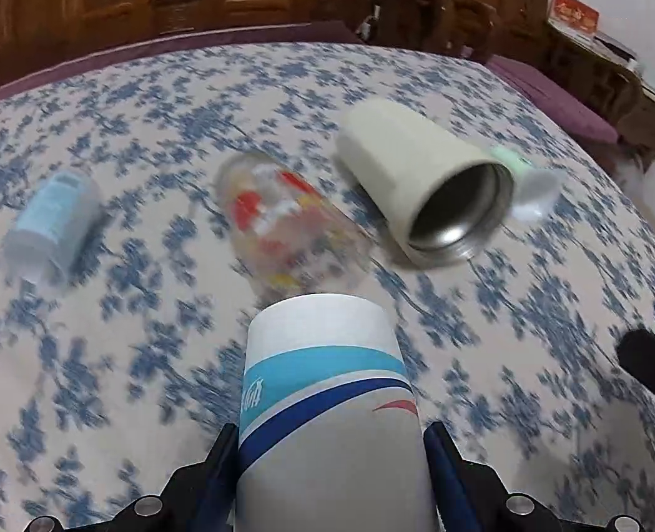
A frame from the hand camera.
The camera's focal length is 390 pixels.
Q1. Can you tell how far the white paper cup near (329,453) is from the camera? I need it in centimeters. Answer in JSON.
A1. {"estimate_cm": 8.3}

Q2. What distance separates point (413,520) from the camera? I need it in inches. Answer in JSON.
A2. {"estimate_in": 3.1}

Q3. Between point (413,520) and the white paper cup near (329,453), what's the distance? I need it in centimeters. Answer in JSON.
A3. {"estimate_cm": 2.8}

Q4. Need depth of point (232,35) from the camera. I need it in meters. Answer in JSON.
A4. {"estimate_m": 0.952}

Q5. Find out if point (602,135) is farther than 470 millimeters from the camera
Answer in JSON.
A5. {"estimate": true}

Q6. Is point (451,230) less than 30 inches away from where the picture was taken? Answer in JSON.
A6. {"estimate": true}

